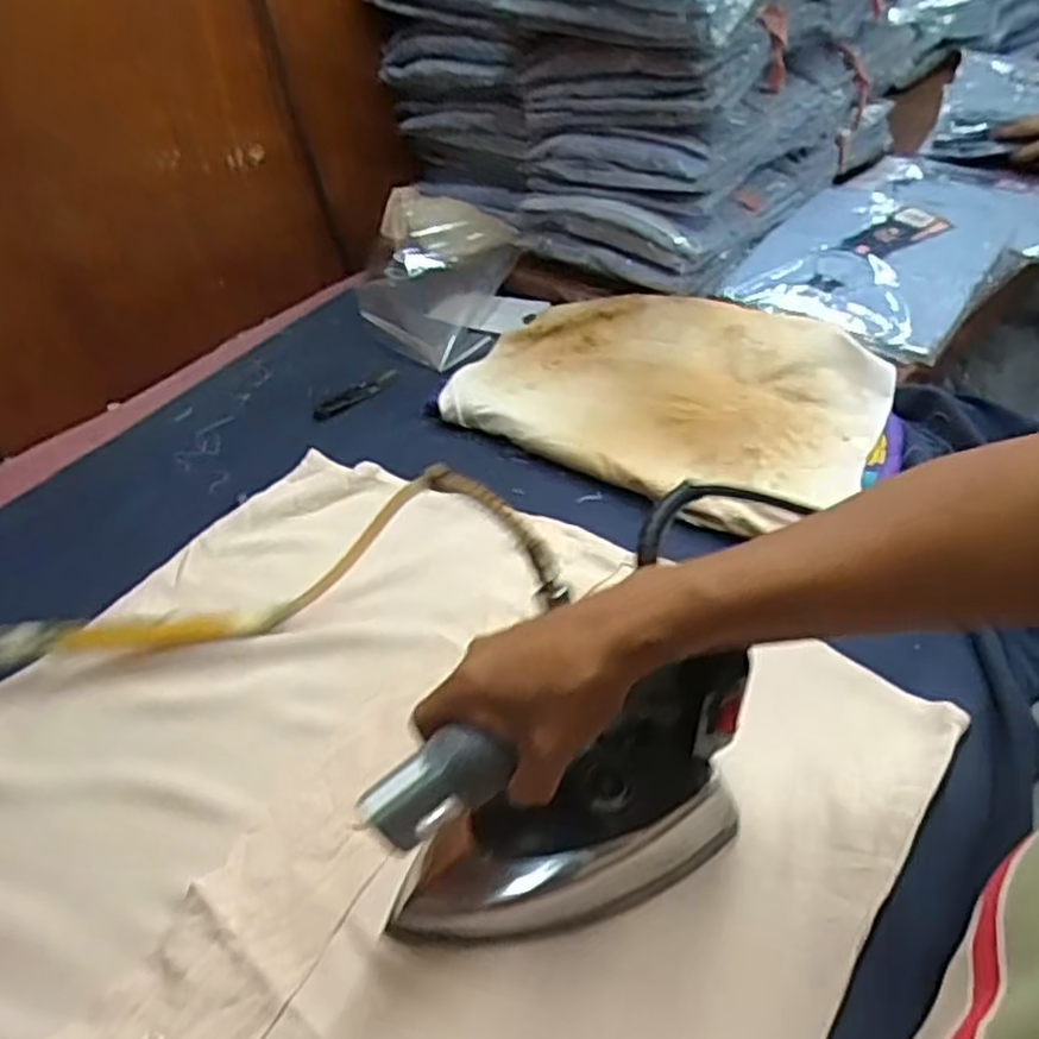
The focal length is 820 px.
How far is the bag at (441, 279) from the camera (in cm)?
92.8
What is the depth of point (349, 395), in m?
0.806
